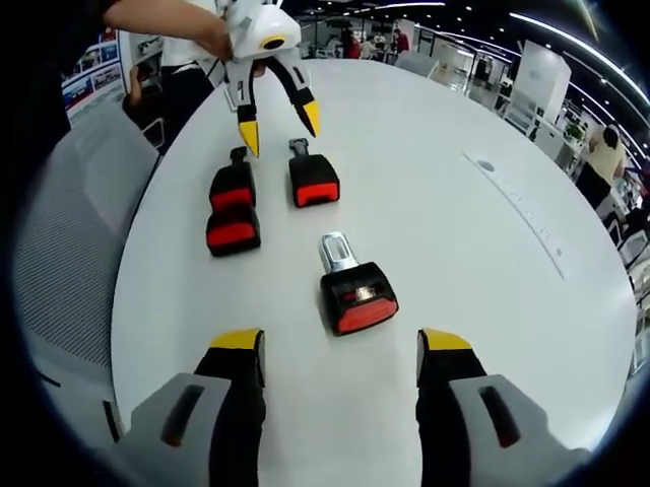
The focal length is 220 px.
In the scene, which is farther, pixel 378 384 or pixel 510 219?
pixel 510 219

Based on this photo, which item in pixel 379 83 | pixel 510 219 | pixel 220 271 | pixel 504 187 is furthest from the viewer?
pixel 379 83

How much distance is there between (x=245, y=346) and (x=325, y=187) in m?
0.17

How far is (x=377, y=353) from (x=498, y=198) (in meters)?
0.32

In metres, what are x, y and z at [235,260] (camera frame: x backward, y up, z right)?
(-0.192, -0.018, -0.092)

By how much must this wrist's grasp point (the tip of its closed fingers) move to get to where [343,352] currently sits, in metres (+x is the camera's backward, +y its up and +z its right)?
(-0.022, -0.022, 0.005)

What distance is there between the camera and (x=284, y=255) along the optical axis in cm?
19.9

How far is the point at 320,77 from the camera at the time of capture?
2.134 ft

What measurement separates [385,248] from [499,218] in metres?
0.20

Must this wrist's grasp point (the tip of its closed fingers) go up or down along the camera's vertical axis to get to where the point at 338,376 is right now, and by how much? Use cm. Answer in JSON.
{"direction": "down", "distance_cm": 3.8}

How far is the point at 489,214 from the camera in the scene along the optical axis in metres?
0.25

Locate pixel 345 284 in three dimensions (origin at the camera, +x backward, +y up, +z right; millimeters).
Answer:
(-151, -30, 10)

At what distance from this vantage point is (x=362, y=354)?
147 millimetres

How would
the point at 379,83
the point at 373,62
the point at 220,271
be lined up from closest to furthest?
the point at 220,271 → the point at 379,83 → the point at 373,62

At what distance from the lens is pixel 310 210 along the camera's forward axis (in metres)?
0.23

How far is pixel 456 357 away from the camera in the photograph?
0.07 m

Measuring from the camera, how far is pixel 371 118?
40.4 centimetres

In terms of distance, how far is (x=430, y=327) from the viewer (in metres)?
0.16

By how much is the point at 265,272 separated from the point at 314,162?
139 millimetres

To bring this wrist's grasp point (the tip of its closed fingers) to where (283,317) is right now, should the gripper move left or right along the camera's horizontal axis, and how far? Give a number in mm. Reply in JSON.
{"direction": "left", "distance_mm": 42}

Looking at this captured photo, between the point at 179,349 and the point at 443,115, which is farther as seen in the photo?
the point at 443,115

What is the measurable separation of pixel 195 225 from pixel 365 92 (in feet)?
1.97

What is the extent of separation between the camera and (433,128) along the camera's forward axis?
0.41m

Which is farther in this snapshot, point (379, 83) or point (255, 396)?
point (379, 83)

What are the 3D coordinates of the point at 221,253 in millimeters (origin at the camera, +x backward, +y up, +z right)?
(-184, -11, -103)

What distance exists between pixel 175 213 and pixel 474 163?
0.51 metres

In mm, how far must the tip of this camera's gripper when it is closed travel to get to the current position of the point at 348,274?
50
